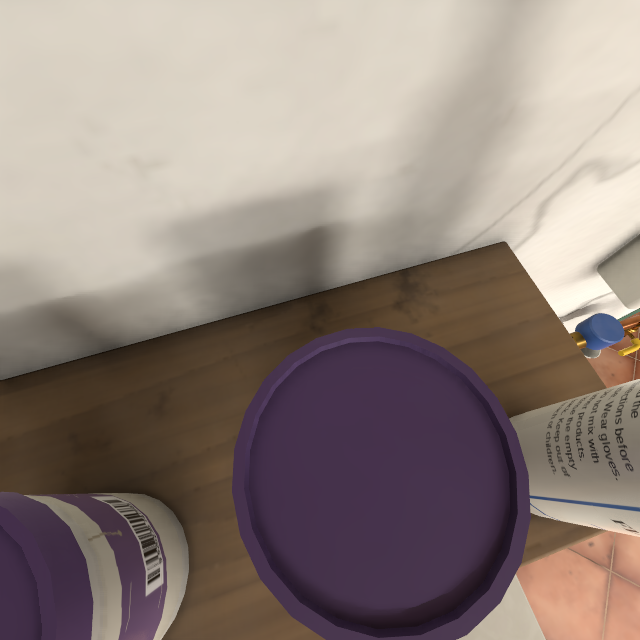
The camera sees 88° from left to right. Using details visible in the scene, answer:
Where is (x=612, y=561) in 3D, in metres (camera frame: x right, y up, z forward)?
(1.186, -0.979, 1.329)

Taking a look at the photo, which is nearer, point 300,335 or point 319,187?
point 319,187

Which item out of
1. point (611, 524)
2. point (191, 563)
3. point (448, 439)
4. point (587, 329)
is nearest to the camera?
point (448, 439)

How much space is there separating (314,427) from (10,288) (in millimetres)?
196

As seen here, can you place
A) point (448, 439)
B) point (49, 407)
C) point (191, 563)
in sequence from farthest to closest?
point (49, 407)
point (191, 563)
point (448, 439)

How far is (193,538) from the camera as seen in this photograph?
0.223 m

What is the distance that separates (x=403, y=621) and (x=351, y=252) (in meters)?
0.219

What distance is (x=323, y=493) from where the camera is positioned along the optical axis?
0.121 m

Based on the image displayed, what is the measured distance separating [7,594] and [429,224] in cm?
29.8

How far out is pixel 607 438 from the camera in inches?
5.53

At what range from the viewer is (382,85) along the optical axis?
15.1 centimetres

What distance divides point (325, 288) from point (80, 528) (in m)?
0.228

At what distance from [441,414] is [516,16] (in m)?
0.175

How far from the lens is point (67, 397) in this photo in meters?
0.263

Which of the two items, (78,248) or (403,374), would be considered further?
(78,248)

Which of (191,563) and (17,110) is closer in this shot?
(17,110)

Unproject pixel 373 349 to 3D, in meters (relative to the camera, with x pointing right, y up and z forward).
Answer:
(0.024, -0.013, 0.145)

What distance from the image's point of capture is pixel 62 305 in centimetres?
21.5

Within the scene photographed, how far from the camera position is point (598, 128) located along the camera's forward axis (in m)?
0.224

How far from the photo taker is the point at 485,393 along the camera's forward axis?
133 mm

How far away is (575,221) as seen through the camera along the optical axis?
0.340 meters

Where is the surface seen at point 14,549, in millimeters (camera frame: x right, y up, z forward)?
(-107, -80, 114)

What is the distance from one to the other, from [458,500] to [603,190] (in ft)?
1.093
